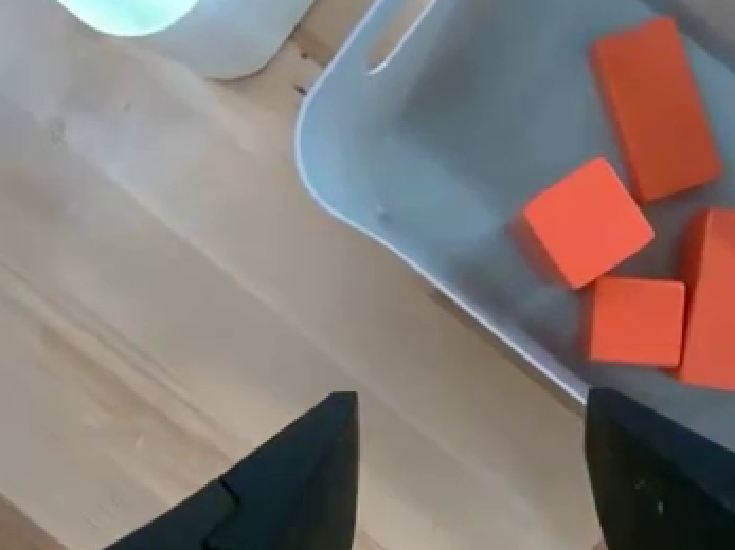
- What's the minimum gripper opening that fits around the red-orange cube @ (636, 312)?
- 1.2 inches
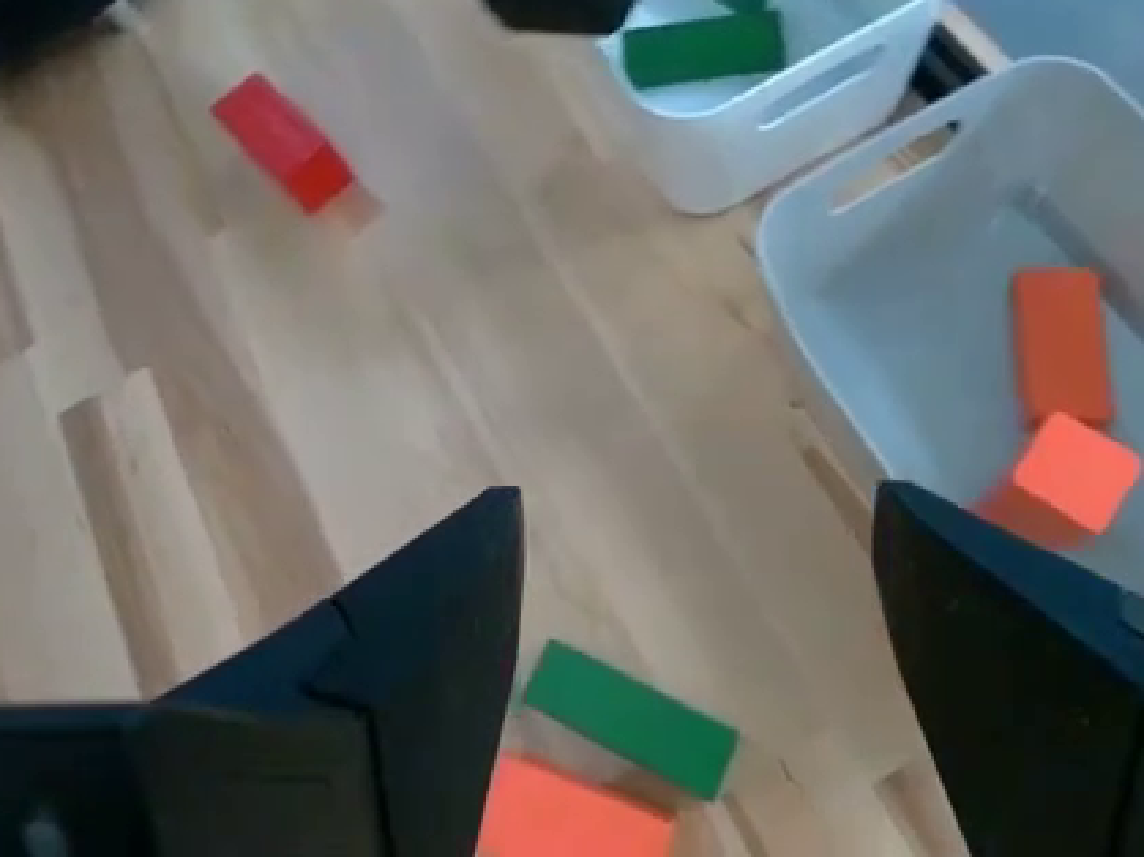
- What's the minimum gripper opening that fits around the red block @ (277, 135)?
- 1.2 inches
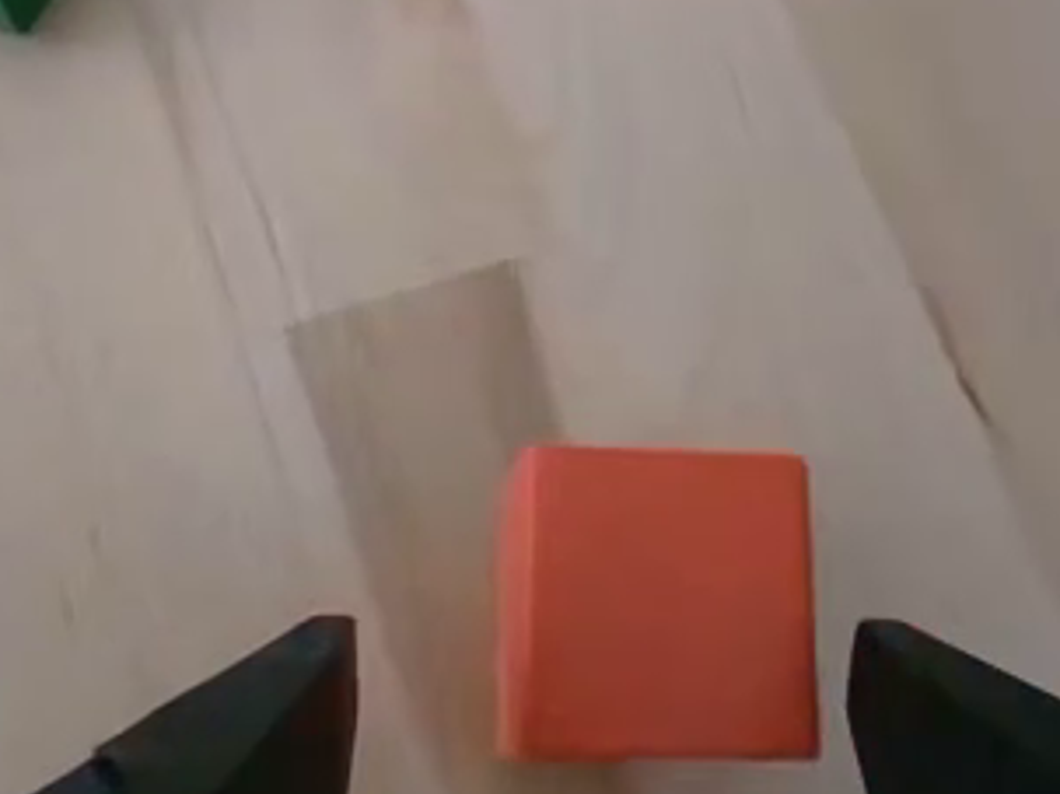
- What's the minimum gripper opening that fits around the small orange-red cube?
- 1.2 inches
